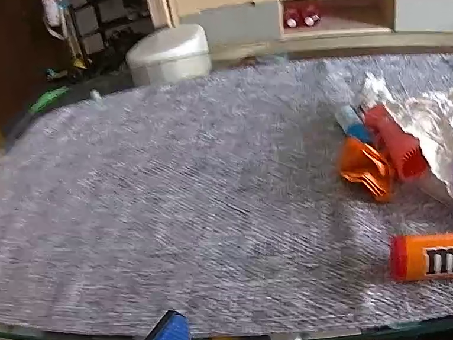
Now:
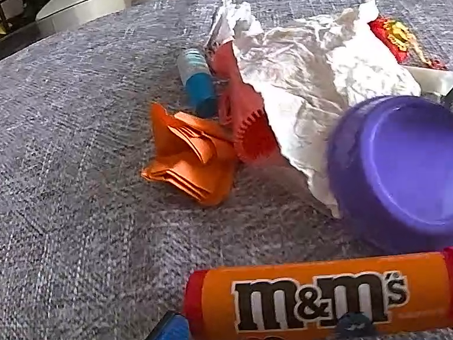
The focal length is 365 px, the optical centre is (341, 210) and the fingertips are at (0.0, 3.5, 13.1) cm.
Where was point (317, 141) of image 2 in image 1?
[448, 167]
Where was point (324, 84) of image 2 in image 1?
[449, 136]
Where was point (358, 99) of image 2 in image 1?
out of view
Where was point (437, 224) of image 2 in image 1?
out of view
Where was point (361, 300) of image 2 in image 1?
out of view
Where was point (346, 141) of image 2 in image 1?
out of view
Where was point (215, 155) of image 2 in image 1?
[387, 172]
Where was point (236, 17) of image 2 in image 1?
[377, 88]
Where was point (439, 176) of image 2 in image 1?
out of view
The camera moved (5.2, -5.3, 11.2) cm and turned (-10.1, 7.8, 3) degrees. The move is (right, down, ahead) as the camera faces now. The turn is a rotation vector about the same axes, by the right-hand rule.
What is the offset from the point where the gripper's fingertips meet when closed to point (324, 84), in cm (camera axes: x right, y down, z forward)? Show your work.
Match in image 1: (449, 136)
Lens distortion: too large to triangulate
Estimated depth ≈ 16.3 cm
Right of the camera ≈ -0.8 cm
Down from the camera ≈ -5.9 cm
From the fingertips = (right, down, depth) - fingertips = (-0.8, -5.9, 16.3) - (0.0, 3.5, 13.1) = (-0.8, -9.4, 3.2) cm
Between the fingers? no
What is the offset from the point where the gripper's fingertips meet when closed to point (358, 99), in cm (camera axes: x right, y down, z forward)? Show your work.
Match in image 1: out of view, so can't triangulate
Estimated depth ≈ 16.1 cm
Right of the camera ≈ 0.7 cm
Down from the camera ≈ -5.1 cm
From the fingertips = (right, down, depth) - fingertips = (0.7, -5.1, 16.1) - (0.0, 3.5, 13.1) = (0.7, -8.6, 3.0) cm
Between the fingers? no
